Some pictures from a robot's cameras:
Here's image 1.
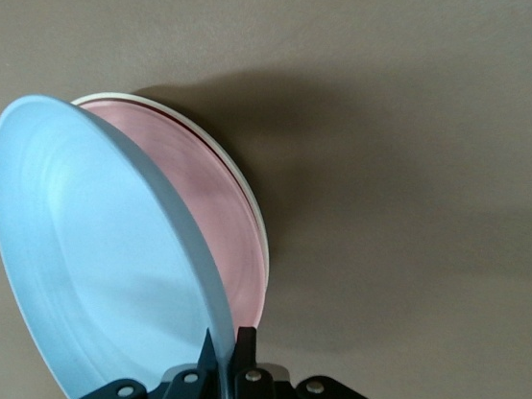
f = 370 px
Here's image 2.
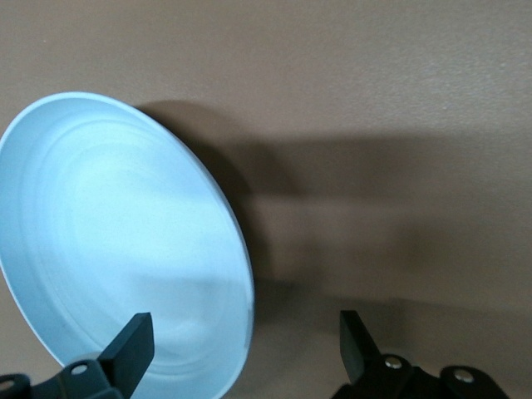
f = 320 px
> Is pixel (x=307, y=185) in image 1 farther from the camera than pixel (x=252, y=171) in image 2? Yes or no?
Yes.
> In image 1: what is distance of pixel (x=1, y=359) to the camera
48.7cm.
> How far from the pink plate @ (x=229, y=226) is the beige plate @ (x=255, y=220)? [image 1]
1.8cm.
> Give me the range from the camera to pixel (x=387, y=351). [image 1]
24.6cm.
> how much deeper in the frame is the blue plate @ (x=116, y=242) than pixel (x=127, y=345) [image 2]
9.0cm.
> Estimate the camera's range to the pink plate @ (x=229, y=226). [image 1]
23.7cm.
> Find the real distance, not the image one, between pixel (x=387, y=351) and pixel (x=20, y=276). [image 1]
24.6cm.
